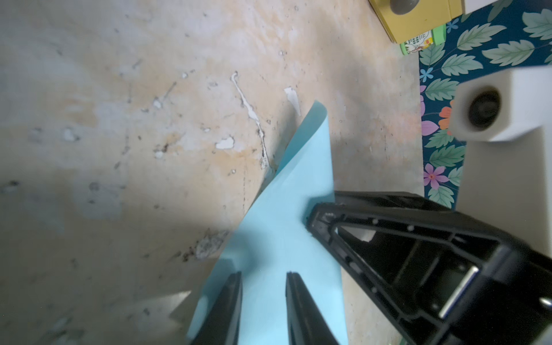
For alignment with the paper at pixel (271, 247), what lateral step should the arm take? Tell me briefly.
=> About 2 millimeters to the right, I think.
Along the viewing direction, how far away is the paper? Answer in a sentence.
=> The paper sits about 109 millimeters away.
